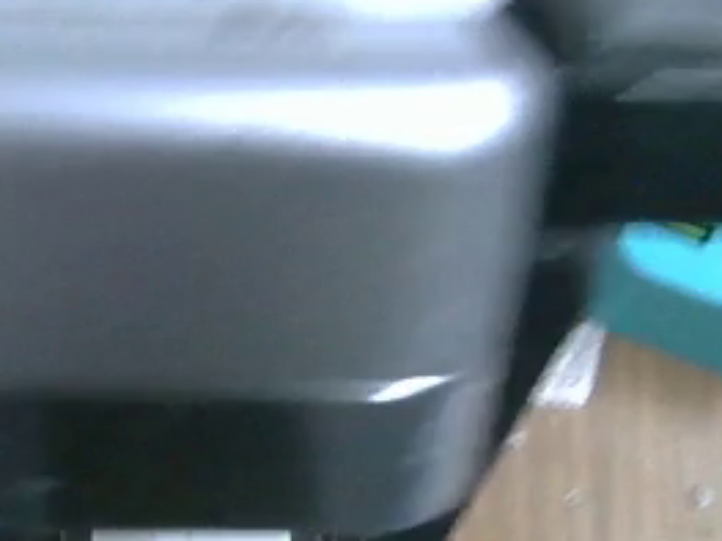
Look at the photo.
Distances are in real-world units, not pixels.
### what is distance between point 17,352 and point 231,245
0.012 m

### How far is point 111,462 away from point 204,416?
0.006 m

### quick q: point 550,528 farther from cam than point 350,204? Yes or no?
yes

